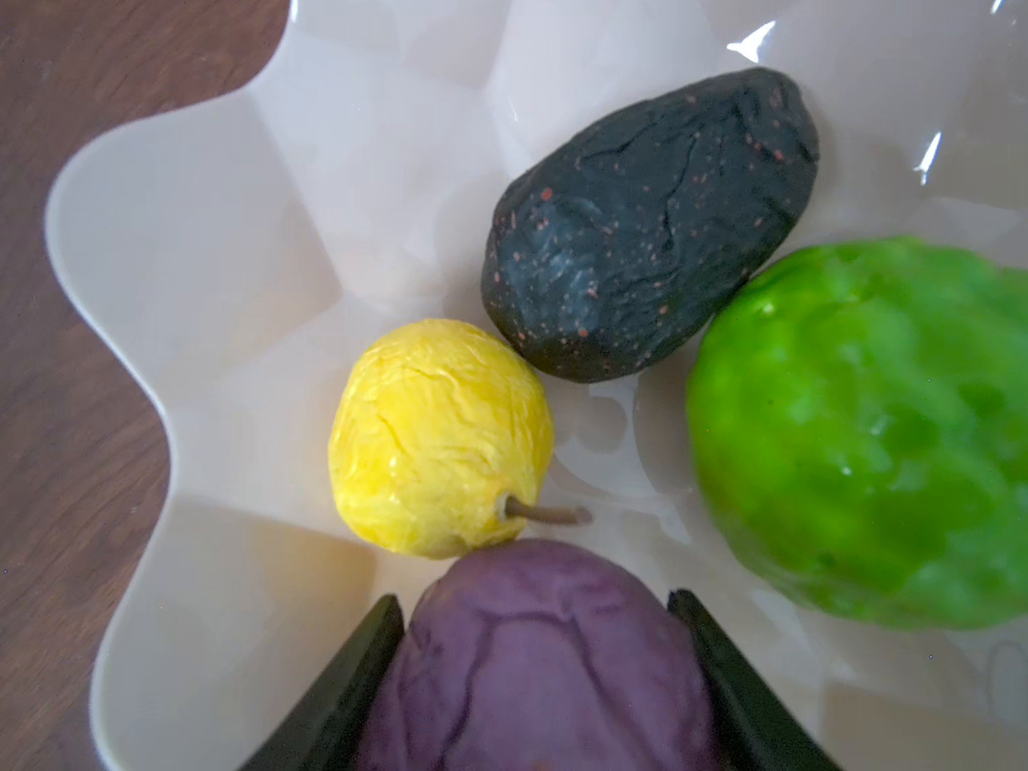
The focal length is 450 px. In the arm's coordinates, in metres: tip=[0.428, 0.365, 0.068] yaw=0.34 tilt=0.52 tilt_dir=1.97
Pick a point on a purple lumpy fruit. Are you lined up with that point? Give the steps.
Purple lumpy fruit: at (545, 672)
Going straight down, the gripper lands at: (531, 618)
Error right in the image ≈ 0.003 m
Error up in the image ≈ 0.008 m, after correcting for the viewing angle (in raw pixels, the point is below the landing spot)
Image right, in the arm's axes = (cos(yaw), sin(yaw)) = (cos(0.34), sin(0.34)) = (0.943, 0.333)
Image up, in the arm's axes = (-sin(yaw), cos(yaw)) = (-0.333, 0.943)
Move = error right × image right + error up × image up = 0.003 × (0.943, 0.333) + 0.008 × (-0.333, 0.943) = (0.000, 0.009) m
Goal = tip + move = (0.428, 0.365) + (0.000, 0.009) = (0.428, 0.374) m
Distance to move = √(0.000² + 0.009²) = 0.009 m
Lined up (within 0.02 m)? 0.009 < 0.02, so yes
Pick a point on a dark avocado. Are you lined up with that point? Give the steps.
Dark avocado: at (638, 226)
Going straight down, the gripper lands at: (531, 618)
Error right in the image ≈ 0.022 m
Error up in the image ≈ 0.076 m
Image right, in the arm's axes = (cos(yaw), sin(yaw)) = (cos(0.34), sin(0.34)) = (0.943, 0.333)
Image up, in the arm's axes = (-sin(yaw), cos(yaw)) = (-0.333, 0.943)
Move = error right × image right + error up × image up = 0.022 × (0.943, 0.333) + 0.076 × (-0.333, 0.943) = (-0.005, 0.079) m
Goal = tip + move = (0.428, 0.365) + (-0.005, 0.079) = (0.423, 0.444) m
Distance to move = √((-0.005)² + 0.079²) = 0.079 m
Lined up (within 0.02 m)? 0.079 ≥ 0.02, so no
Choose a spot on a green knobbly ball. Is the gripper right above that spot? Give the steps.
Green knobbly ball: at (922, 431)
Going straight down, the gripper lands at: (531, 618)
Error right in the image ≈ 0.060 m
Error up in the image ≈ 0.039 m
Image right, in the arm's axes = (cos(yaw), sin(yaw)) = (cos(0.34), sin(0.34)) = (0.943, 0.333)
Image up, in the arm's axes = (-sin(yaw), cos(yaw)) = (-0.333, 0.943)
Move = error right × image right + error up × image up = 0.060 × (0.943, 0.333) + 0.039 × (-0.333, 0.943) = (0.044, 0.057) m
Goal = tip + move = (0.428, 0.365) + (0.044, 0.057) = (0.472, 0.422) m
Distance to move = √(0.044² + 0.057²) = 0.072 m
Lined up (within 0.02 m)? 0.072 ≥ 0.02, so no
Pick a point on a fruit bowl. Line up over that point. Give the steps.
Fruit bowl: at (275, 220)
Going straight down, the gripper lands at: (531, 618)
Error right in the image ≈ -0.065 m
Error up in the image ≈ 0.084 m
Image right, in the arm's axes = (cos(yaw), sin(yaw)) = (cos(0.34), sin(0.34)) = (0.943, 0.333)
Image up, in the arm's axes = (-sin(yaw), cos(yaw)) = (-0.333, 0.943)
Move = error right × image right + error up × image up = -0.065 × (0.943, 0.333) + 0.084 × (-0.333, 0.943) = (-0.089, 0.058) m
Goal = tip + move = (0.428, 0.365) + (-0.089, 0.058) = (0.339, 0.423) m
Distance to move = √((-0.089)² + 0.058²) = 0.106 m
Lined up before the move (within 0.02 m)? 0.106 ≥ 0.02, so no
